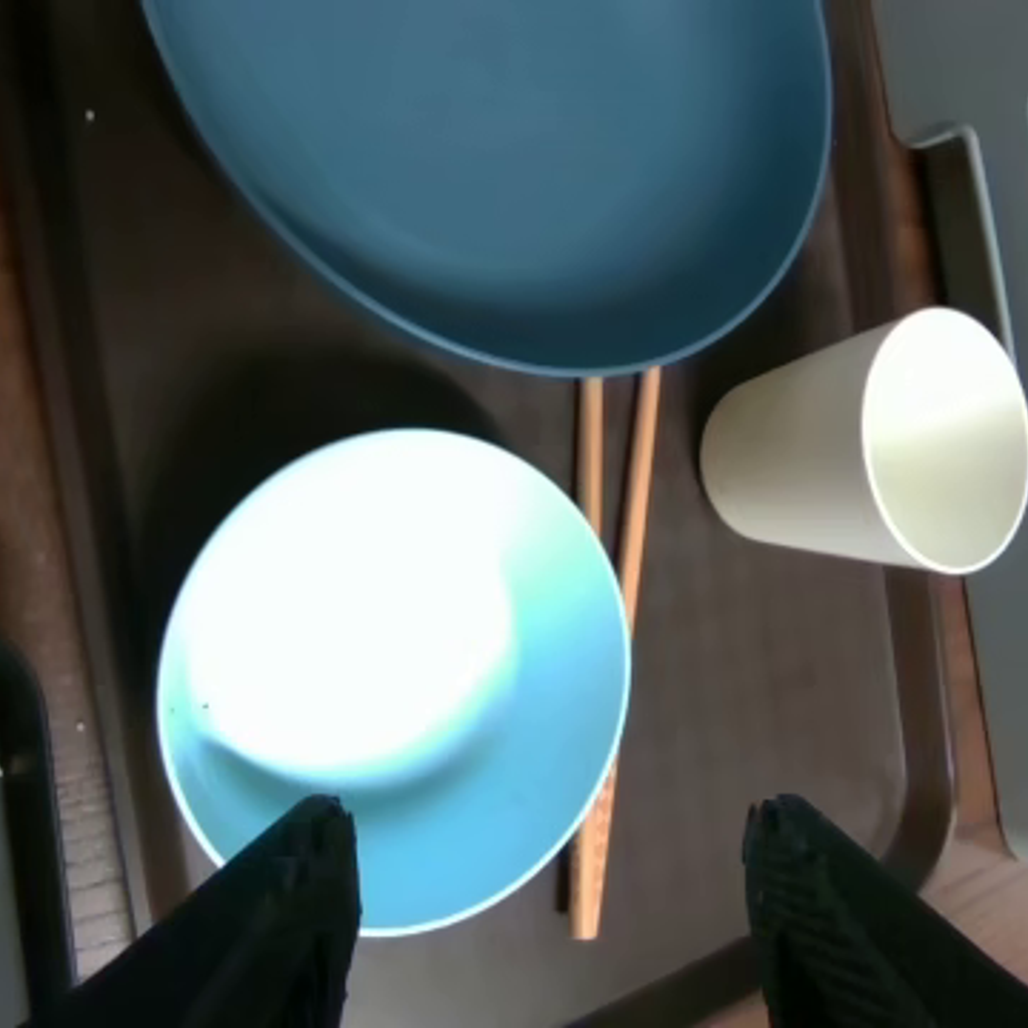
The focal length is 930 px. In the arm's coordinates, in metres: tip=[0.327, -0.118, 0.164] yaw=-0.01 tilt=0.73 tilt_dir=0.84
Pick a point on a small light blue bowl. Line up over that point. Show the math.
Small light blue bowl: at (398, 646)
Going straight down, the gripper lands at: (214, 683)
Gap right in the picture ≈ 0.051 m
Gap up in the picture ≈ 0.008 m
Picture right, in the arm's axes = (cos(yaw), sin(yaw)) = (cos(-0.01), sin(-0.01)) = (1.000, -0.010)
Picture up, in the arm's axes = (-sin(yaw), cos(yaw)) = (0.010, 1.000)
Move = gap right * picture right + gap up * picture up = 0.051 * (1.000, -0.010) + 0.008 * (0.010, 1.000) = (0.051, 0.007) m
Target = tip + move = (0.327, -0.118) + (0.051, 0.007) = (0.378, -0.111) m
Length of the move = sqrt(0.051^2 + 0.007^2) = 0.051 m
Already lined up (within 0.02 m)? 0.051 >= 0.02, so no
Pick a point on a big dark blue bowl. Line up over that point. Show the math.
Big dark blue bowl: at (529, 161)
Going straight down, the gripper lands at: (214, 683)
Gap right in the picture ≈ 0.088 m
Gap up in the picture ≈ 0.157 m
Picture right, in the arm's axes = (cos(yaw), sin(yaw)) = (cos(-0.01), sin(-0.01)) = (1.000, -0.010)
Picture up, in the arm's axes = (-sin(yaw), cos(yaw)) = (0.010, 1.000)
Move = gap right * picture right + gap up * picture up = 0.088 * (1.000, -0.010) + 0.157 * (0.010, 1.000) = (0.090, 0.156) m
Target = tip + move = (0.327, -0.118) + (0.090, 0.156) = (0.417, 0.038) m
Length of the move = sqrt(0.090^2 + 0.156^2) = 0.180 m
Already lined up (within 0.02 m)? 0.180 >= 0.02, so no
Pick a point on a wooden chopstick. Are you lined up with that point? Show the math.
Wooden chopstick: at (638, 475)
Going straight down, the gripper lands at: (214, 683)
Gap right in the picture ≈ 0.132 m
Gap up in the picture ≈ 0.061 m
Picture right, in the arm's axes = (cos(yaw), sin(yaw)) = (cos(-0.01), sin(-0.01)) = (1.000, -0.010)
Picture up, in the arm's axes = (-sin(yaw), cos(yaw)) = (0.010, 1.000)
Move = gap right * picture right + gap up * picture up = 0.132 * (1.000, -0.010) + 0.061 * (0.010, 1.000) = (0.133, 0.060) m
Target = tip + move = (0.327, -0.118) + (0.133, 0.060) = (0.460, -0.058) m
Length of the move = sqrt(0.133^2 + 0.060^2) = 0.146 m
Lined up (within 0.02 m)? 0.146 >= 0.02, so no
